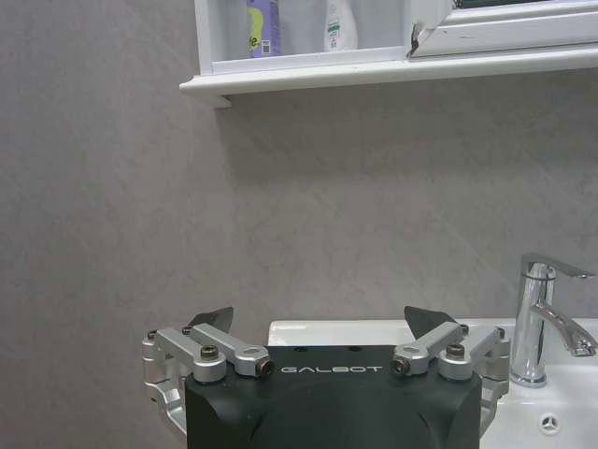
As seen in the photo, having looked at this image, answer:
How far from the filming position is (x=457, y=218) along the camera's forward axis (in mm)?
578

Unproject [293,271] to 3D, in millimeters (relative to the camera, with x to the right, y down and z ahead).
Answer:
(-13, 72, 623)

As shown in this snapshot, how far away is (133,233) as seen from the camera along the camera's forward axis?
2.125 ft

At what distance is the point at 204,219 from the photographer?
0.627 meters

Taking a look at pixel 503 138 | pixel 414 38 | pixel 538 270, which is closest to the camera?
pixel 414 38

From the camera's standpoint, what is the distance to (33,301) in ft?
2.280

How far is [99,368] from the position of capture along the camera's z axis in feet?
2.302

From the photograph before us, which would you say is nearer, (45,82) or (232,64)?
(232,64)

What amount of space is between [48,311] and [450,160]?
2.537 feet

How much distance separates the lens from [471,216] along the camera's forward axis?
57.5 cm

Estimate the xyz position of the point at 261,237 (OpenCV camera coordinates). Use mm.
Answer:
(-68, 13, 620)

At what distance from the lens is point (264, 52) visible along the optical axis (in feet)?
1.619

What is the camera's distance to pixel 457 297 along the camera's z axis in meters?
0.598

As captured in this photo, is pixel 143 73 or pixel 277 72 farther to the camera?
pixel 143 73

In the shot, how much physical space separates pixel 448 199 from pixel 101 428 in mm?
785

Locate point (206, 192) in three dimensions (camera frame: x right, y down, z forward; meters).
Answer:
(-0.161, -0.062, 0.619)

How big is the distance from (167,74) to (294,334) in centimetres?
47.4

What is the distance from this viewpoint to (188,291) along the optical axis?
2.141 ft

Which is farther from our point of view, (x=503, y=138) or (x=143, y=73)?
(x=143, y=73)

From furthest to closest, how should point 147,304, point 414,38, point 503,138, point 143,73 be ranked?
1. point 147,304
2. point 143,73
3. point 503,138
4. point 414,38

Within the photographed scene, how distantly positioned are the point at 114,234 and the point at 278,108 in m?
0.366

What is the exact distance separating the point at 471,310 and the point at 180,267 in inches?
19.61

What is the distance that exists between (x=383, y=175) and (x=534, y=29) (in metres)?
0.257
